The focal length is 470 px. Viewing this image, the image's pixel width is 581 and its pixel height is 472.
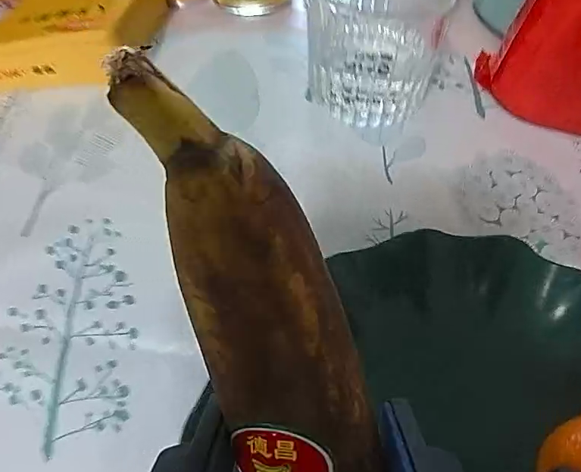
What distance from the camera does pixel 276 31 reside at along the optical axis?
33.2cm

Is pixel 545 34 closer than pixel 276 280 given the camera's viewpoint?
No

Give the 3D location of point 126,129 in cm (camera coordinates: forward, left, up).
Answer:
(28.0, 10.4, 7.0)

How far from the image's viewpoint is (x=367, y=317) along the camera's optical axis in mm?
197

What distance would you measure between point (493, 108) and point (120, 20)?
0.26 meters

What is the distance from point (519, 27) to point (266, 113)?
0.548ft

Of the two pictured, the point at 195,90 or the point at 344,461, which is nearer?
the point at 344,461

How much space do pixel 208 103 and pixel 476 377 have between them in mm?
224

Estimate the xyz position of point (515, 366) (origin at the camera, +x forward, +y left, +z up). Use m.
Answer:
(0.193, -0.105, -0.059)

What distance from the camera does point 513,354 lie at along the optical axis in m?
0.20

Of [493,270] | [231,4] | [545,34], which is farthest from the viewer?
[231,4]

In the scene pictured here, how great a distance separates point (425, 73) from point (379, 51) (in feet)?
0.13

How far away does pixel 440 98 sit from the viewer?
29.6 cm

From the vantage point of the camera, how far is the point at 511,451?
17.4cm

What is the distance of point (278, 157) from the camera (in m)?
0.27

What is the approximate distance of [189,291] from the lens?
94mm

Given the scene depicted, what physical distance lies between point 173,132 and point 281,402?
57 millimetres

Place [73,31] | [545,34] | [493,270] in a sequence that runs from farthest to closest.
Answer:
[73,31], [545,34], [493,270]

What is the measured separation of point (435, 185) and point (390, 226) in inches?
1.64

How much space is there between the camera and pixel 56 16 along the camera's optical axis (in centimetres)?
28.1

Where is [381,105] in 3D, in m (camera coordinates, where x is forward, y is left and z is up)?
(0.273, -0.054, 0.080)

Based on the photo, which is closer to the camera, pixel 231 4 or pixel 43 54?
pixel 43 54

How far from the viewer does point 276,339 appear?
9.0 cm
